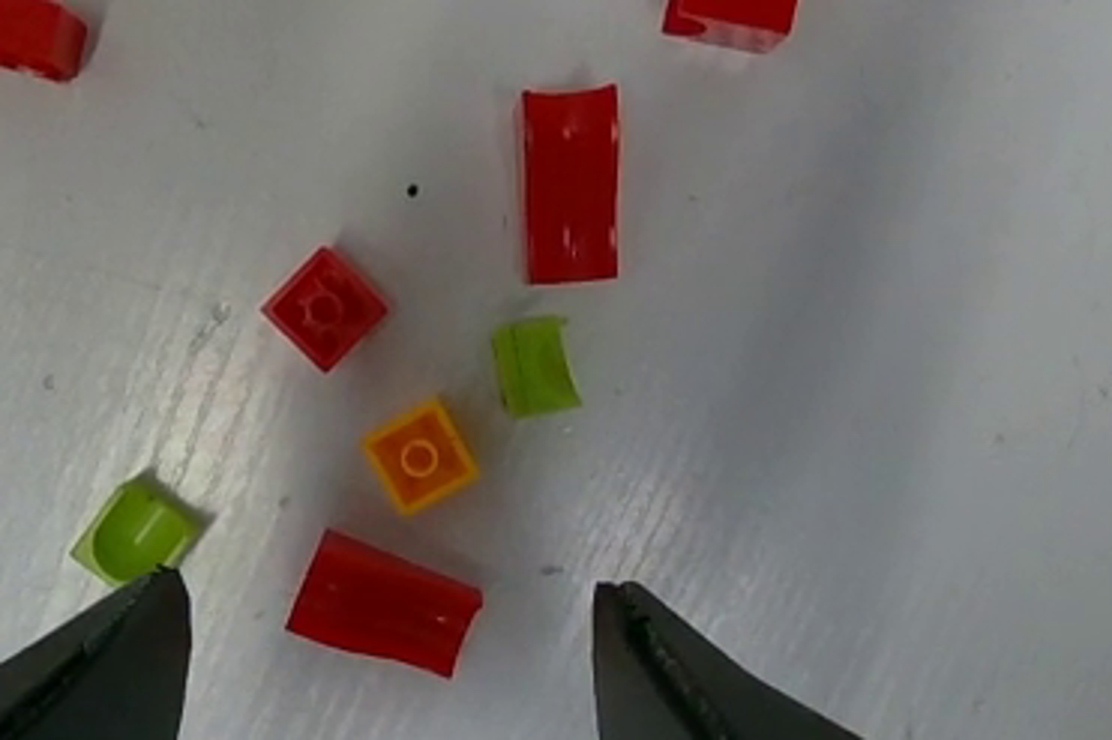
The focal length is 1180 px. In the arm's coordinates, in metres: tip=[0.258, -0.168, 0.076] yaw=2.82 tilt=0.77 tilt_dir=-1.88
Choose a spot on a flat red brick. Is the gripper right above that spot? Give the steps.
Flat red brick: pixel (415, 618)
Going straight down, the gripper lands at: (409, 516)
Gap right in the image ≈ 0.002 m
Gap up in the image ≈ -0.017 m
Image right, in the arm's axes = (cos(yaw), sin(yaw)) = (cos(2.82), sin(2.82)) = (-0.949, 0.316)
Image up, in the arm's axes = (-sin(yaw), cos(yaw)) = (-0.316, -0.949)
Move = gap right × image right + gap up × image up = 0.002 × (-0.949, 0.316) + (-0.017) × (-0.316, -0.949) = (0.003, 0.017) m
Target = tip + move = (0.258, -0.168) + (0.003, 0.017) = (0.261, -0.151) m
Length of the move = √(0.003² + 0.017²) = 0.017 m
Lined up (within 0.02 m)? 0.017 < 0.02, so yes
